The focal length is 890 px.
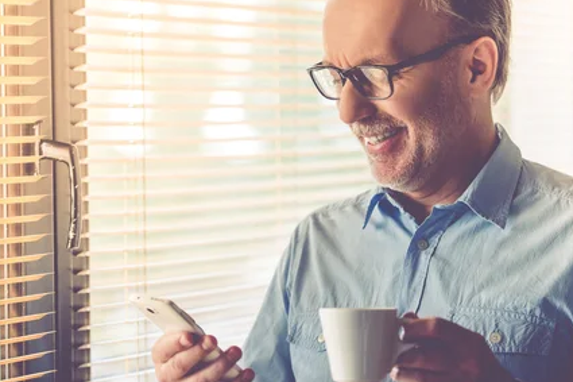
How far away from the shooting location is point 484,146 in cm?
148

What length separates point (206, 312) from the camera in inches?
72.5

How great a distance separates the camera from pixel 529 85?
2.59 meters

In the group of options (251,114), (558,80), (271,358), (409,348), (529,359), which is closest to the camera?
(409,348)

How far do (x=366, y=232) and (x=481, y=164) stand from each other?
225 millimetres

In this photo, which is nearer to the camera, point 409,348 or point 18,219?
point 409,348

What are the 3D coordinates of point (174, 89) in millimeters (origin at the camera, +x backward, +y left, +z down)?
(-1744, 219, -198)

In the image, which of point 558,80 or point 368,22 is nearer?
point 368,22

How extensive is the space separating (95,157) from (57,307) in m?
0.28

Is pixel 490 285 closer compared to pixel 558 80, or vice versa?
pixel 490 285

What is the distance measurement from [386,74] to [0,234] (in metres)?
0.73

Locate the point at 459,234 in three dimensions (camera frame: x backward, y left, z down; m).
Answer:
(-1.40, -0.27, 0.07)

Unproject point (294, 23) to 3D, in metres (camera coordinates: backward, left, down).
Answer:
(-1.99, -0.02, -0.37)

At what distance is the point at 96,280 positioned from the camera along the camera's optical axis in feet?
5.48

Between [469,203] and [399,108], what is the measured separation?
182 mm

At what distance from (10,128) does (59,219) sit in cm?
18

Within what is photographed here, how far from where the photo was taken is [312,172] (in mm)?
2033

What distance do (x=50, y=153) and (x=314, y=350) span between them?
0.57 m

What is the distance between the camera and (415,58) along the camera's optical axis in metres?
1.39

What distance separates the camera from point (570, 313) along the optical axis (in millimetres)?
1282

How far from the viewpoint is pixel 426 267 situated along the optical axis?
4.59ft

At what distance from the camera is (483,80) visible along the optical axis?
1.47 meters

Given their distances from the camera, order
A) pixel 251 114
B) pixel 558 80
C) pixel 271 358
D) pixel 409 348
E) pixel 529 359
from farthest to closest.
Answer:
1. pixel 558 80
2. pixel 251 114
3. pixel 271 358
4. pixel 529 359
5. pixel 409 348
